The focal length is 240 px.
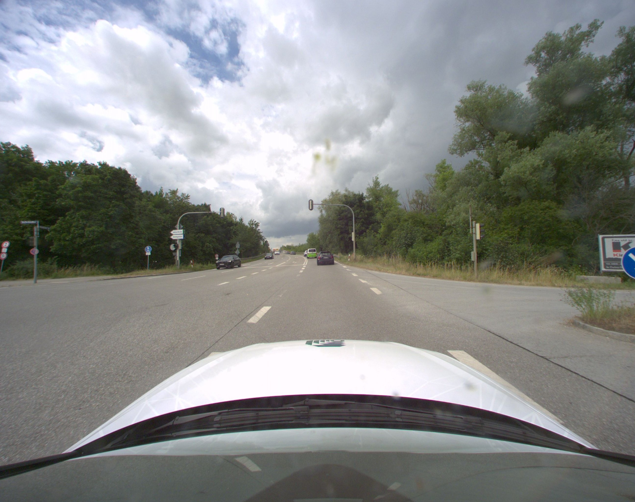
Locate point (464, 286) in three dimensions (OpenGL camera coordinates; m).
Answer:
(6.02, -1.54, -10.00)

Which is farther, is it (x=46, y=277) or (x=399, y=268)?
(x=46, y=277)

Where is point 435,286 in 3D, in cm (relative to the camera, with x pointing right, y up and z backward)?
(470, -151, -983)

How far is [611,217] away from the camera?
14465 millimetres

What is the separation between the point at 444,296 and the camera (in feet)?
25.0

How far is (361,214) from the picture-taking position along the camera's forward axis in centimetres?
3516

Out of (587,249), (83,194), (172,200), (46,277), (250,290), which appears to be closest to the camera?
(250,290)

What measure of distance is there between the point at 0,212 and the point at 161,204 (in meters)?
17.6

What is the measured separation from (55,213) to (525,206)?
42680mm

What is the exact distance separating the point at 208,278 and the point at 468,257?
52.9 feet

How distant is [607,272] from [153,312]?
22180mm

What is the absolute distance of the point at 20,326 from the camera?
526 centimetres

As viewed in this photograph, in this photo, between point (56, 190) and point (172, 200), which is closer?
point (56, 190)

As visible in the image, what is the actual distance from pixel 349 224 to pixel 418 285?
1047 inches

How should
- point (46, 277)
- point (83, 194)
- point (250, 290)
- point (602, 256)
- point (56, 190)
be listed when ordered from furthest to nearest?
point (56, 190)
point (83, 194)
point (46, 277)
point (602, 256)
point (250, 290)

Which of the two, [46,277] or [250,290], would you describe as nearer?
[250,290]

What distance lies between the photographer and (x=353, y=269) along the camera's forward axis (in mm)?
17931

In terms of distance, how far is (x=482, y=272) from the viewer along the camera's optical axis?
12651mm

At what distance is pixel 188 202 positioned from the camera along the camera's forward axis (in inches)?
1858

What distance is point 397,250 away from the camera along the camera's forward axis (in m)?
20.0

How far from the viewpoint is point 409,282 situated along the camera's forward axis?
36.3 ft

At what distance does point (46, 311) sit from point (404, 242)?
1913cm

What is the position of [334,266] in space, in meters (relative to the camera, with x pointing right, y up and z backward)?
(1.13, -1.51, -21.71)
